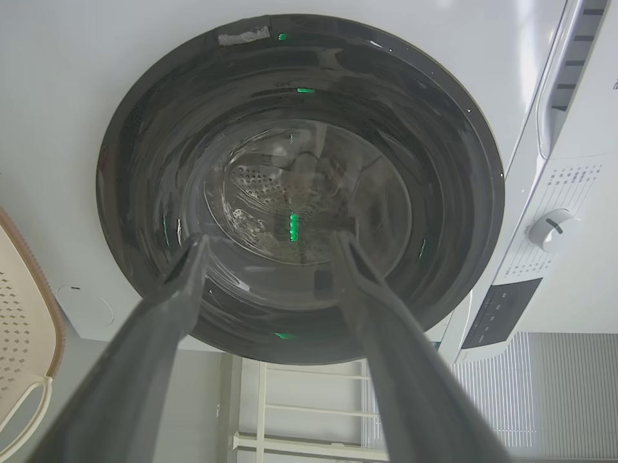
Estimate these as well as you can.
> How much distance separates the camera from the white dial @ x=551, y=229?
Around 44.8 cm.
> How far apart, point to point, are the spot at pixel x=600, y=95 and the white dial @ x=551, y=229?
Around 17.0 cm.
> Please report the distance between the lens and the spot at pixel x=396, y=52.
Around 29.0 cm.
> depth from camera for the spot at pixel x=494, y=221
Around 39.5 cm.
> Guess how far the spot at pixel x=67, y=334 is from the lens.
Around 59.7 cm.
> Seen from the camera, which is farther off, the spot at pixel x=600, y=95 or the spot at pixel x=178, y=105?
The spot at pixel x=600, y=95.
